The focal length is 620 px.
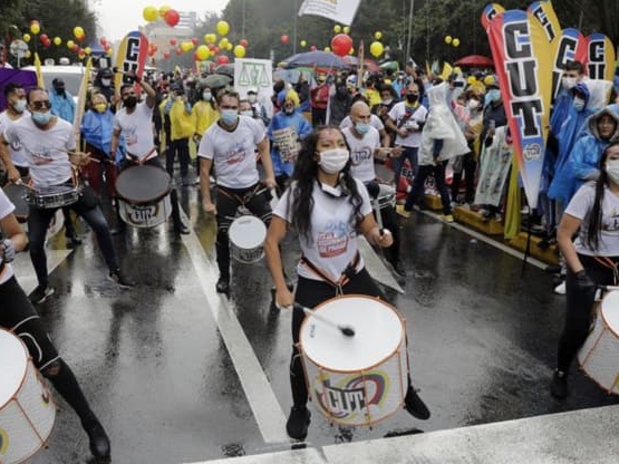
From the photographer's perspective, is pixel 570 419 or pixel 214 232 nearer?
pixel 570 419

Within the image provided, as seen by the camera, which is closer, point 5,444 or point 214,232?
point 5,444

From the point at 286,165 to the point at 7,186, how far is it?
4087mm

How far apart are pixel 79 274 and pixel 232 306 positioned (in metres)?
1.97

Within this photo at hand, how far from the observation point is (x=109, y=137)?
8.75 metres

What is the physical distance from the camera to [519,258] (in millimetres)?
7562

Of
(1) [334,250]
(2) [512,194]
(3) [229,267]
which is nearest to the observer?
(1) [334,250]

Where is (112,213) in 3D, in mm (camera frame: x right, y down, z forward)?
(-3053, -284, 9504)

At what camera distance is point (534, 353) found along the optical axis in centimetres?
502

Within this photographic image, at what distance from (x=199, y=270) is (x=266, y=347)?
7.16 feet

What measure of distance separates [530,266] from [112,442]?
5.23 metres

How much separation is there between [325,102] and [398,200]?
7.28 m

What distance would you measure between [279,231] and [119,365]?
1936mm

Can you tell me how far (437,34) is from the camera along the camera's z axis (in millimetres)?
38140

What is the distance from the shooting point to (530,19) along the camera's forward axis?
21.0 feet

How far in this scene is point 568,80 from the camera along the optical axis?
22.5 feet

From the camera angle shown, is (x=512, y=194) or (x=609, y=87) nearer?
(x=609, y=87)

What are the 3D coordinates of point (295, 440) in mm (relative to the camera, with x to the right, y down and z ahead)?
(-88, 1242, 3706)

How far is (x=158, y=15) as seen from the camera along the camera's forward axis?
82.0 ft

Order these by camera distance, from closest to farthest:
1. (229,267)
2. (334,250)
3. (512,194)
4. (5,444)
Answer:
1. (5,444)
2. (334,250)
3. (229,267)
4. (512,194)

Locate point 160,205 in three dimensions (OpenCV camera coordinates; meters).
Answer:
(-1.70, -0.30, 6.99)

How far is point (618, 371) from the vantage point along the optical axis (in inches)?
147

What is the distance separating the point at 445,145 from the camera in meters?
8.86
